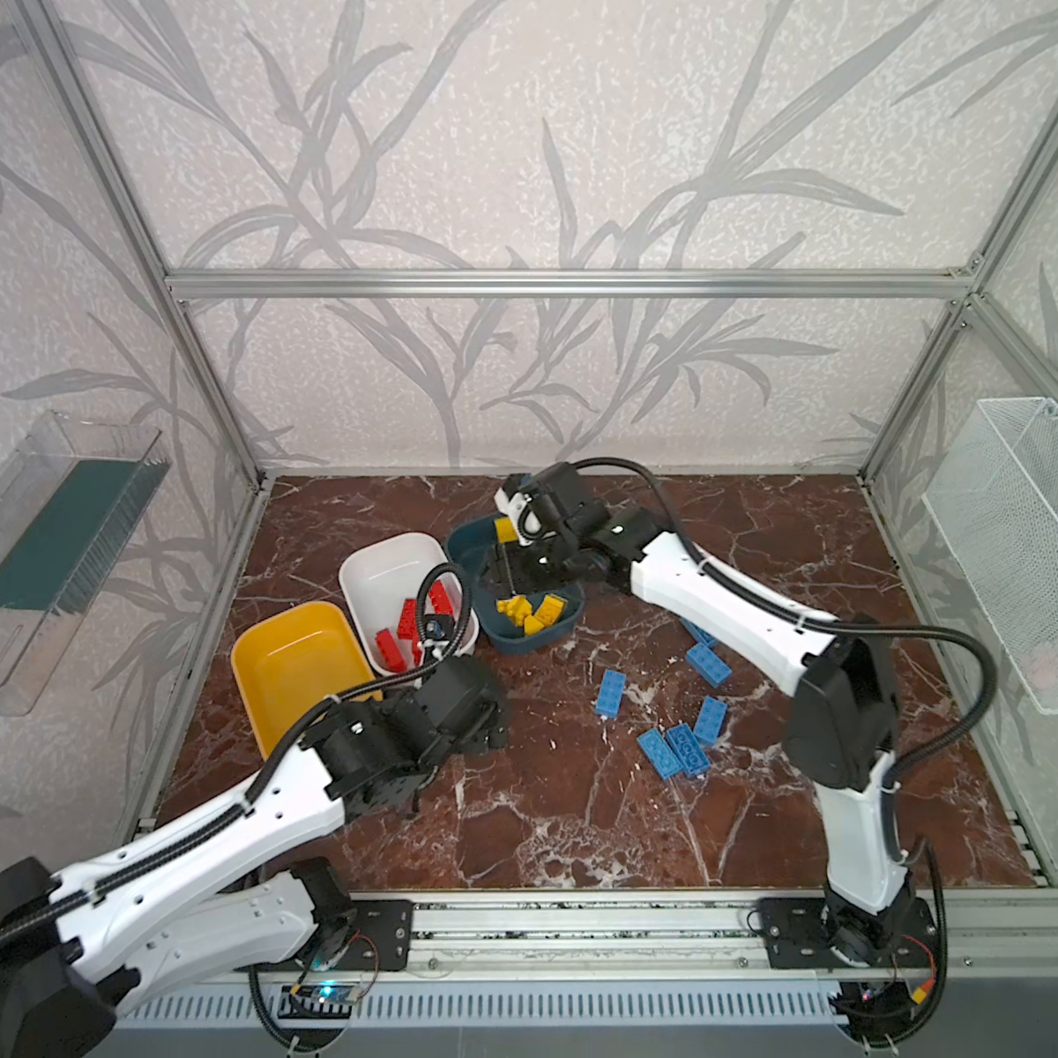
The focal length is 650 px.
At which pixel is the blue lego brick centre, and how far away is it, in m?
(614, 682), 0.940 m
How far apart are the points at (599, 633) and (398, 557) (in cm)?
34.3
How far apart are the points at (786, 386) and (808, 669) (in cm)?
76.3
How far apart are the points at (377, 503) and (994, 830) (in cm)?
104.2
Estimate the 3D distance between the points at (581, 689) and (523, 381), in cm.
52.7
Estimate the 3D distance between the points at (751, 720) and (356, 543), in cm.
69.6
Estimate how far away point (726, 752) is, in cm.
89.2
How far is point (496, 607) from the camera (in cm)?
98.1
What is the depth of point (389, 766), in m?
0.51
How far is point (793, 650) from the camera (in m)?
0.52
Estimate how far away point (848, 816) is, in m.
0.58
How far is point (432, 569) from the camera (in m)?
0.65
